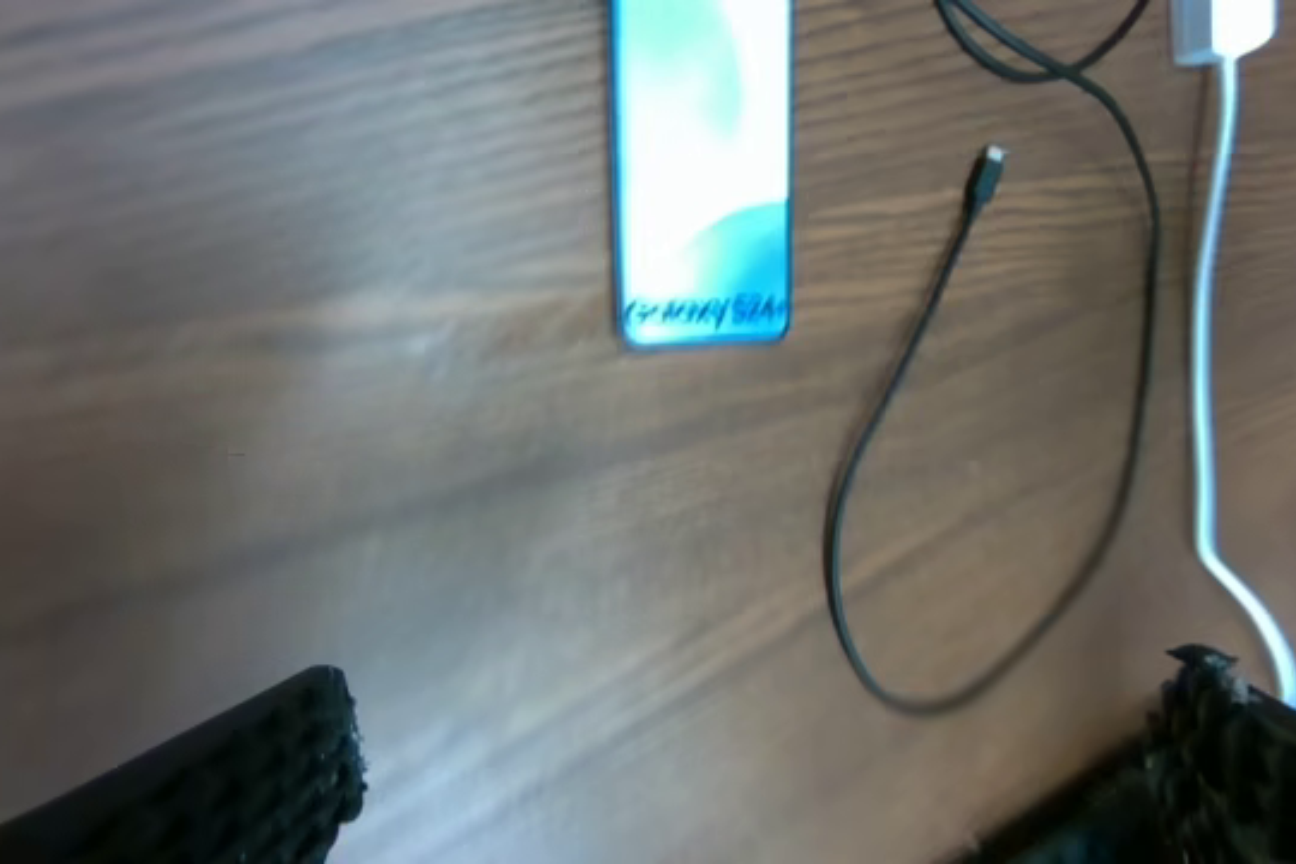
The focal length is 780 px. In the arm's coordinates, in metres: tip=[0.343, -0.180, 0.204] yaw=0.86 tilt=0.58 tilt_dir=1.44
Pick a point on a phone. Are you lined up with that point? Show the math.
Phone: at (697, 49)
Going straight down, the gripper lands at: (445, 445)
Gap right in the image ≈ 0.095 m
Gap up in the image ≈ 0.146 m
Image right, in the arm's axes = (cos(yaw), sin(yaw)) = (cos(0.86), sin(0.86)) = (0.652, 0.758)
Image up, in the arm's axes = (-sin(yaw), cos(yaw)) = (-0.758, 0.652)
Move = gap right × image right + gap up × image up = 0.095 × (0.652, 0.758) + 0.146 × (-0.758, 0.652) = (-0.049, 0.167) m
Target = tip + move = (0.343, -0.180) + (-0.049, 0.167) = (0.294, -0.013) m
Distance to move = √((-0.049)² + 0.167²) = 0.174 m
Lined up (within 0.02 m)? 0.174 ≥ 0.02, so no
